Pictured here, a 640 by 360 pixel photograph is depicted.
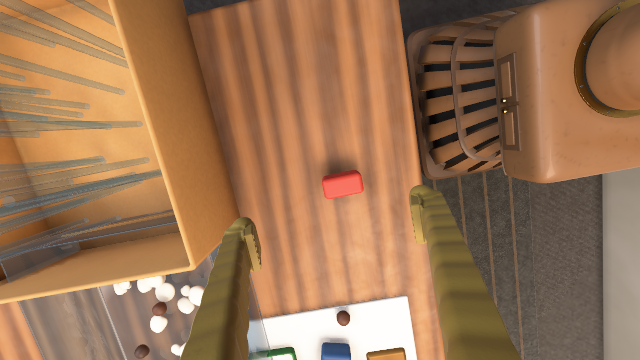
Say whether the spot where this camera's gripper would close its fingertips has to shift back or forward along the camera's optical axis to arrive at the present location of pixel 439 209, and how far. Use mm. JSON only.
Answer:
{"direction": "back", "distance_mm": 61}

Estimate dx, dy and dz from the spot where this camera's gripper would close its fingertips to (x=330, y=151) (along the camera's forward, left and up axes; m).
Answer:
(0.264, -0.009, 0.097)

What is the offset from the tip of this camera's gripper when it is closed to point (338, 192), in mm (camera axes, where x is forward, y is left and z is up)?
(222, -22, 16)

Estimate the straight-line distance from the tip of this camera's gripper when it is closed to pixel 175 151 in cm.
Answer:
25.5

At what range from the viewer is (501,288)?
1299mm

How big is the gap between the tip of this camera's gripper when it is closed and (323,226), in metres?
0.298

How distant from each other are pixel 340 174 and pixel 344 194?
0.041 metres

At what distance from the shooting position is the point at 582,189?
1210 mm

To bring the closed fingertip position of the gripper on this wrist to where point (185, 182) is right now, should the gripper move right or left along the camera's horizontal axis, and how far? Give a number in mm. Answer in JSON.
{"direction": "left", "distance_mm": 205}

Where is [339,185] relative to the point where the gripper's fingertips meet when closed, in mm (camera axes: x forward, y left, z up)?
(220, -24, 29)

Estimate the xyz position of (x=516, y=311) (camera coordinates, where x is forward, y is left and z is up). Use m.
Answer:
(1.320, -1.061, -0.710)

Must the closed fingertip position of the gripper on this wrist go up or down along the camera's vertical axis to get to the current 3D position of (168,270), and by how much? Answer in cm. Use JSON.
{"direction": "down", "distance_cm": 8.7}

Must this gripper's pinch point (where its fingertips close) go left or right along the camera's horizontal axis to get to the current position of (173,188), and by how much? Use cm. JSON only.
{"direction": "left", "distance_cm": 20.6}

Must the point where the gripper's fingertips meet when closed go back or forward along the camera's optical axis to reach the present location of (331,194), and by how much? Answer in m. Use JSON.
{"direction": "forward", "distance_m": 0.223}

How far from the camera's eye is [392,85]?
0.469m

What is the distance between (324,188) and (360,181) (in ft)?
0.221

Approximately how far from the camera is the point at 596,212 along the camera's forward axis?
1.228 meters

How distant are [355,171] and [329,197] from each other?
7.1cm

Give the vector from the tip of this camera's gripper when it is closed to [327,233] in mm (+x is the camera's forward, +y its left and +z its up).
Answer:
(295, -4, -76)

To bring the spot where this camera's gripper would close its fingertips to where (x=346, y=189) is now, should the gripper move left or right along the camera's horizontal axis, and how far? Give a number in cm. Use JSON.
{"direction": "right", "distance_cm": 3.7}
